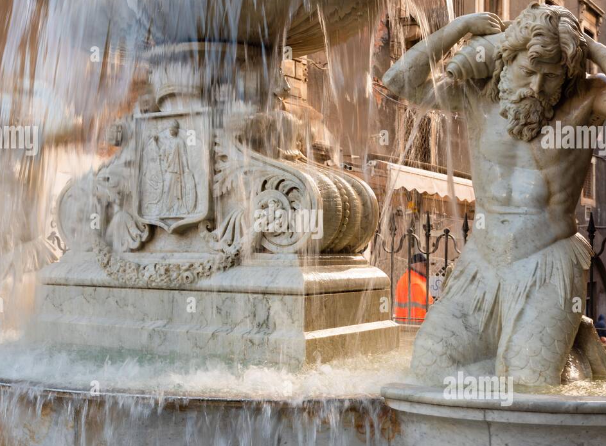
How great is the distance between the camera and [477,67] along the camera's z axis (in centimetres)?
365

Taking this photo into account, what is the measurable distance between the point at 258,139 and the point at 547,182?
1616 millimetres

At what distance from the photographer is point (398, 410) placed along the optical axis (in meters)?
3.12

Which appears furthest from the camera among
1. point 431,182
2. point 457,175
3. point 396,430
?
point 457,175

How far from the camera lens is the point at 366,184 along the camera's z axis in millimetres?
4769

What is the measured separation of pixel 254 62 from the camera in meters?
4.65

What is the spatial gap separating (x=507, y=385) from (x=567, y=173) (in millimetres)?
1015

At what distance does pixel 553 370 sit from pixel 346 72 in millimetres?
3100

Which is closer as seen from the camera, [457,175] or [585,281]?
[585,281]

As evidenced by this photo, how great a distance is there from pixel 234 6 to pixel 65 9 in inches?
41.5

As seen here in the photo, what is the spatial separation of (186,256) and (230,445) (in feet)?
4.82

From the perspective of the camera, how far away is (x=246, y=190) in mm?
4282

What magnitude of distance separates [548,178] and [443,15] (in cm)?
182

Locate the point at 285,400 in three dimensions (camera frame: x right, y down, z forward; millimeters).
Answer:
(-70, 692, 3084)

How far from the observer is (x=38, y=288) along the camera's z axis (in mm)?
4835

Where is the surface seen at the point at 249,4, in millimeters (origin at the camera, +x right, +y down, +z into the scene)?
(-290, -1183, 4353)

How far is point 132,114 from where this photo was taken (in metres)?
4.70

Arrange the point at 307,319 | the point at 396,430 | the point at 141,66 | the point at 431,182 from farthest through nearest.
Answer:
the point at 431,182 → the point at 141,66 → the point at 307,319 → the point at 396,430

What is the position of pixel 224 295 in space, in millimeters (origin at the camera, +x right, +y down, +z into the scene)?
(-410, 378, 4138)

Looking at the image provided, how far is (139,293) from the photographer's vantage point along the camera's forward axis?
4426 mm

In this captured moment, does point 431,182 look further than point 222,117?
Yes

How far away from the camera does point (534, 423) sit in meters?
2.78
